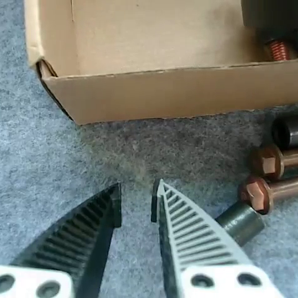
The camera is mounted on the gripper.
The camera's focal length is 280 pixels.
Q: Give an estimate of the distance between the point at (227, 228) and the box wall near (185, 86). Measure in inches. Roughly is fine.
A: They're about 3 in apart.
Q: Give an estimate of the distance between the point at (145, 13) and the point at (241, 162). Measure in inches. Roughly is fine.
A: They're about 4 in apart.
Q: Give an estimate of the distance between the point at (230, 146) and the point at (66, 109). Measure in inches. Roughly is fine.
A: They're about 3 in apart.
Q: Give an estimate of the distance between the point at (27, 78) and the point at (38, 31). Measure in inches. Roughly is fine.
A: They're about 3 in apart.
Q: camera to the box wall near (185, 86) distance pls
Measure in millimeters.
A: 111 mm from the camera.
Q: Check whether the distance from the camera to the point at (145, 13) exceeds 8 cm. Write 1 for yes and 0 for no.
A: 1
